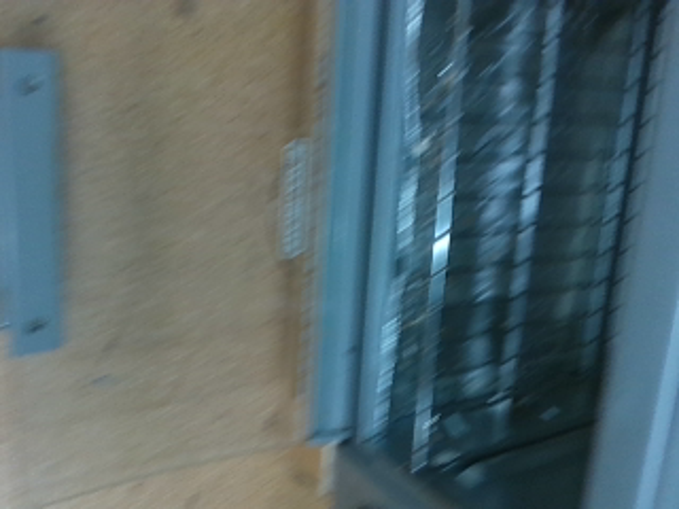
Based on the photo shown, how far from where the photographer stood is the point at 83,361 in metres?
0.376

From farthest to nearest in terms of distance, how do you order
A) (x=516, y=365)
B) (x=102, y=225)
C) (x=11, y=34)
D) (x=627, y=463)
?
(x=516, y=365)
(x=102, y=225)
(x=11, y=34)
(x=627, y=463)

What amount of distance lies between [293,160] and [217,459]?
0.701 feet

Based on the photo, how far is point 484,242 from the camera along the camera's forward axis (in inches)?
16.51

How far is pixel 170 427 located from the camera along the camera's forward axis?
413 millimetres

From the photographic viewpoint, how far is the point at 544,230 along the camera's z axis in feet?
1.456

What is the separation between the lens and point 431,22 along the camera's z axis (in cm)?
34.6

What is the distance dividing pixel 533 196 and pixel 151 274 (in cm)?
24.9

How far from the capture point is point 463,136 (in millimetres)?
389

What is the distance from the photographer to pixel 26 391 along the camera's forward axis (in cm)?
36.3

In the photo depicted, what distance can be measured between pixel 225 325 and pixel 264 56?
0.552 ft

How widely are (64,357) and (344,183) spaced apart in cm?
18.6

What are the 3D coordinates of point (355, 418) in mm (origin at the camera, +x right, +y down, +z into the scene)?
(3, 99, 386)

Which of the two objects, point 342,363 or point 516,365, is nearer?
point 342,363

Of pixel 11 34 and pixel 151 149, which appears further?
pixel 151 149

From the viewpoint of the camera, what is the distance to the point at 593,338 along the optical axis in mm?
492

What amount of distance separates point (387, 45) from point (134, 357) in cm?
23.1

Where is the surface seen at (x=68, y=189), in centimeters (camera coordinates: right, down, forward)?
(-15.0, -3.3, 35.0)

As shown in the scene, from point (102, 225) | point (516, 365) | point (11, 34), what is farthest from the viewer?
point (516, 365)

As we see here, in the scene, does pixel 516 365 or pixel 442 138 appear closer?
pixel 442 138

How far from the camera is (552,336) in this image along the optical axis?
0.469 meters

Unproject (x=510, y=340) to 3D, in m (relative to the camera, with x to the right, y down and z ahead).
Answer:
(0.111, 0.061, 0.448)

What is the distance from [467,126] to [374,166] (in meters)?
0.073
